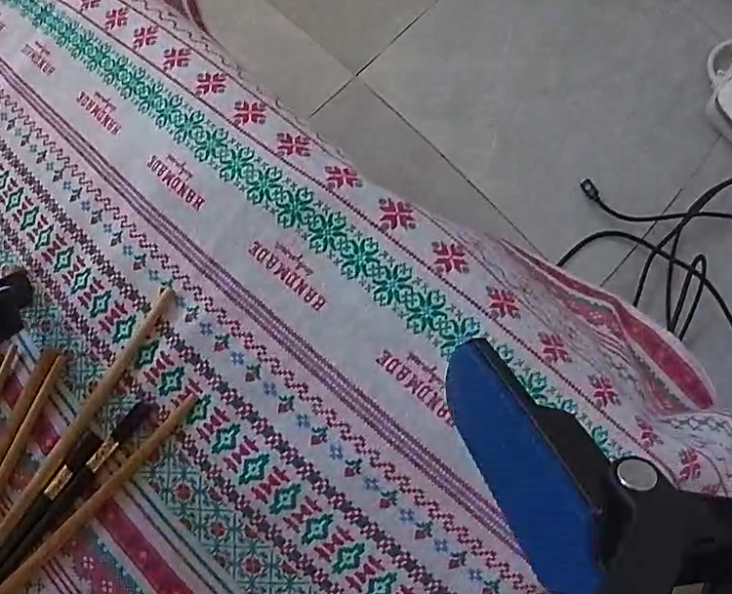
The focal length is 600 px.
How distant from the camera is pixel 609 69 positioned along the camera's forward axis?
1.655 ft

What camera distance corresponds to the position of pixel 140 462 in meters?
0.247

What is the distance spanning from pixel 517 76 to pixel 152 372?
16.78 inches

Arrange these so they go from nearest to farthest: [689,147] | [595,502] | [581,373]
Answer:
[595,502] < [581,373] < [689,147]

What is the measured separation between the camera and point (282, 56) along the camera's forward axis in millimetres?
567

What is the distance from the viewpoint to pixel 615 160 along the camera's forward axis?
49.2 centimetres

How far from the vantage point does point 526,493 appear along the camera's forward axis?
9.5cm

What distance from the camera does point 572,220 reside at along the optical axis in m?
0.493

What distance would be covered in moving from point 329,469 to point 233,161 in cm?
13.8

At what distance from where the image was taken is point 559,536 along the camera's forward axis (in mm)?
84

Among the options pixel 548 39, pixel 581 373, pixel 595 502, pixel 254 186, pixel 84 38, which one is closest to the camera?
pixel 595 502

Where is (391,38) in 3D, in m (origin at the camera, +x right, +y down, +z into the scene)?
(0.033, -0.246, 0.548)

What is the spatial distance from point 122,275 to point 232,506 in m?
0.118

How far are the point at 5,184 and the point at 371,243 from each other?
20.9 cm

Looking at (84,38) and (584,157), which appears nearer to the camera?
(84,38)

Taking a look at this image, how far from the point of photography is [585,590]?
0.074 meters

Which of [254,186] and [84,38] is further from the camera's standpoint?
[84,38]

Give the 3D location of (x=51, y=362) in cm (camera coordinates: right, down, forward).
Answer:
(-14.7, 3.6, 26.0)

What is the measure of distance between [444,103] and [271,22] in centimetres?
20.6

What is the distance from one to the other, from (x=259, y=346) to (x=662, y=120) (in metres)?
0.435

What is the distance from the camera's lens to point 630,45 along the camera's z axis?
1.652ft

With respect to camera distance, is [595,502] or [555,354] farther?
[555,354]

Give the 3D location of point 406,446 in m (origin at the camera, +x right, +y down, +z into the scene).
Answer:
(0.018, 0.058, 0.229)
